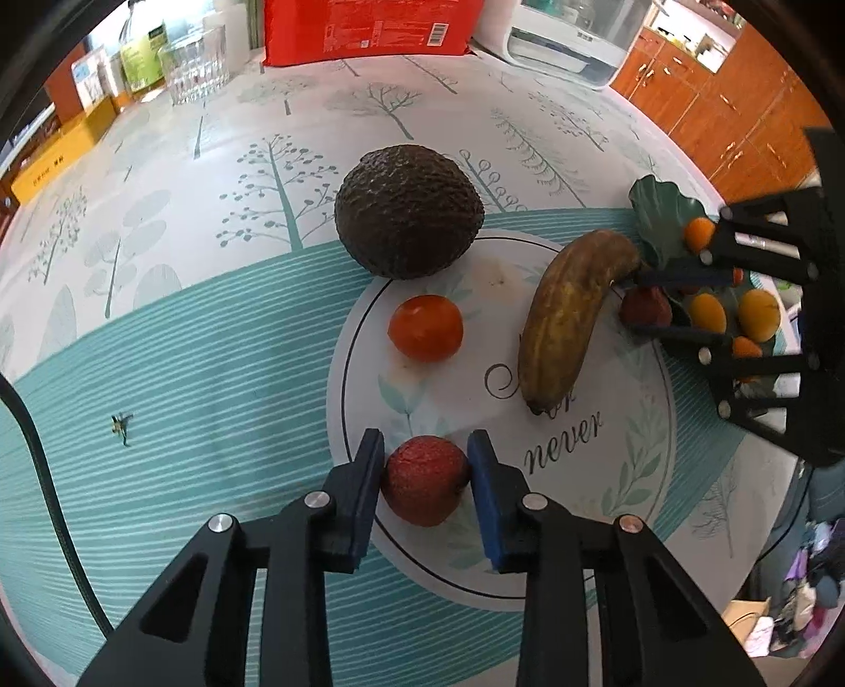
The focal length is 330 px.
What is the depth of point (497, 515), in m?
0.075
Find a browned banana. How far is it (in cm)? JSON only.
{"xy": [568, 317], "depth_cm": 13.0}
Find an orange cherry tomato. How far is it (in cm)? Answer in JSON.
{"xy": [425, 327], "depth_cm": 12.6}
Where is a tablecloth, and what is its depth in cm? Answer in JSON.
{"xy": [159, 344], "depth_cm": 12.4}
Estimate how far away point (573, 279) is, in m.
0.137
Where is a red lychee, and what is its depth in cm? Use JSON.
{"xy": [423, 480], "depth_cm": 9.9}
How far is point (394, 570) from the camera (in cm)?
11.1
